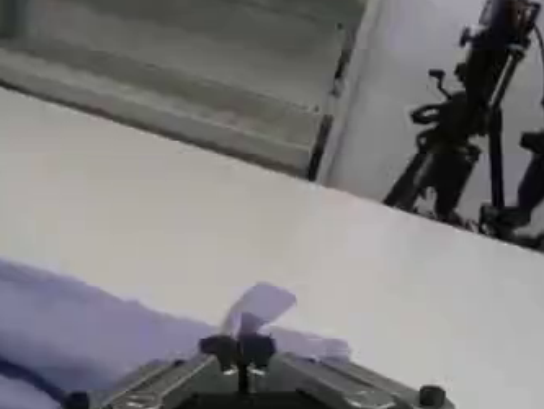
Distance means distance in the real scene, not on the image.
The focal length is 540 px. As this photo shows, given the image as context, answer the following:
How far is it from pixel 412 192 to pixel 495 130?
0.641 ft

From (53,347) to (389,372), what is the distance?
0.20 meters

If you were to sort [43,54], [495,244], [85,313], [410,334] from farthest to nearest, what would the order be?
[43,54] > [495,244] > [410,334] > [85,313]

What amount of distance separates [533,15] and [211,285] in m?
0.79

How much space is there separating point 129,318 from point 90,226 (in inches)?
5.36

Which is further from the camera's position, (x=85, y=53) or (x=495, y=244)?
(x=85, y=53)

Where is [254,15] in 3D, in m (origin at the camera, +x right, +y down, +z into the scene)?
(-0.047, -0.453, 1.329)

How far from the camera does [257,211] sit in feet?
1.67

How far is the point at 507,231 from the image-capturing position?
109.9 centimetres

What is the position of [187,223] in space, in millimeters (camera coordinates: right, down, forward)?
(-72, 16, 447)

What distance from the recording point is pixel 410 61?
1.30 metres

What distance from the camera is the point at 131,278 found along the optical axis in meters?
0.35

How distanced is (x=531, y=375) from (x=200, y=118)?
0.81 m

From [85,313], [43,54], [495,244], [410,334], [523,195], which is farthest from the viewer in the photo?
[43,54]

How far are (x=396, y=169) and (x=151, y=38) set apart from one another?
708 mm

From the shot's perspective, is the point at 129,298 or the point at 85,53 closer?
the point at 129,298

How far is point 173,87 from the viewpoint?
1298mm

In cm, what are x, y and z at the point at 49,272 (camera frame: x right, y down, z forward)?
(-12.8, 3.9, 30.0)

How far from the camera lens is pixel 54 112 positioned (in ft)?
2.11

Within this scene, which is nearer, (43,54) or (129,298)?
(129,298)

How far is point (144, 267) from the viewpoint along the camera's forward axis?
1.198 feet

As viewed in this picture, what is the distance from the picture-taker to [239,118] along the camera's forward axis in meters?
1.15

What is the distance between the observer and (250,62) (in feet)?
4.46
